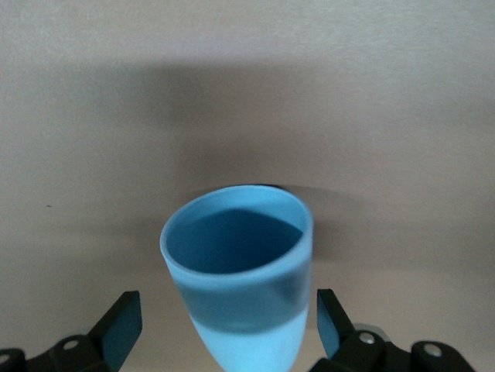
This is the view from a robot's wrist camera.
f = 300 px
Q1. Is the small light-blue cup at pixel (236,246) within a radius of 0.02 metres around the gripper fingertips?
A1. no

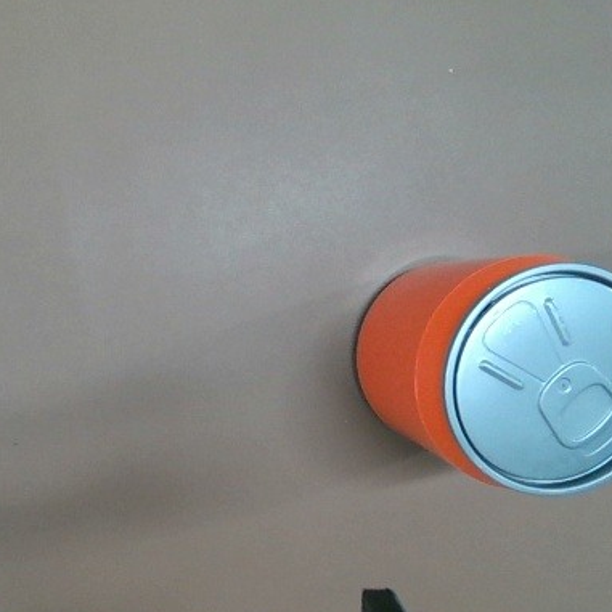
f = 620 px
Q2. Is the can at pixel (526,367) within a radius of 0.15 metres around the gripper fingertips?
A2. no

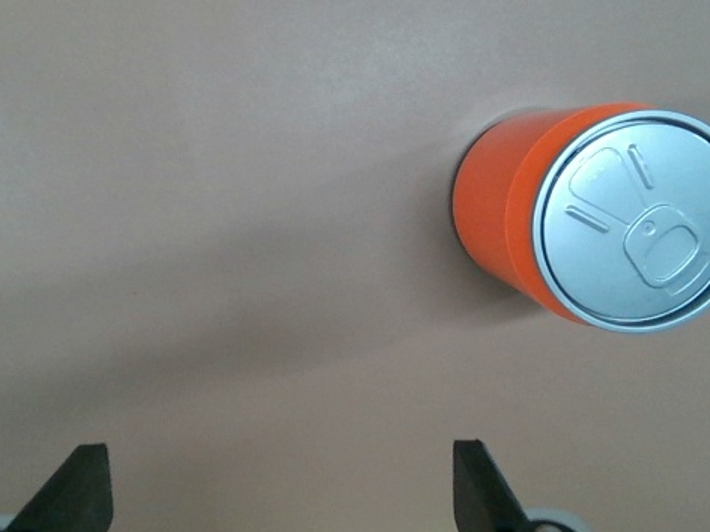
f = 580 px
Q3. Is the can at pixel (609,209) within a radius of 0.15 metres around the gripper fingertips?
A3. no

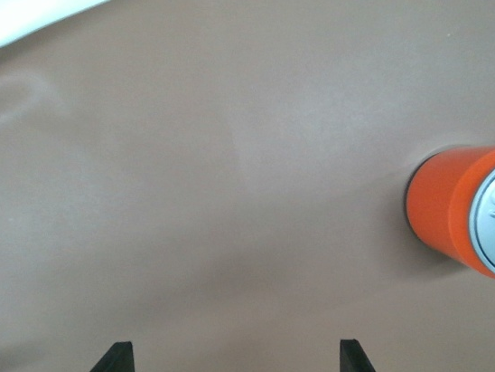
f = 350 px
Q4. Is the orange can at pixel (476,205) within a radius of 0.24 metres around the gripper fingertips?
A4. no

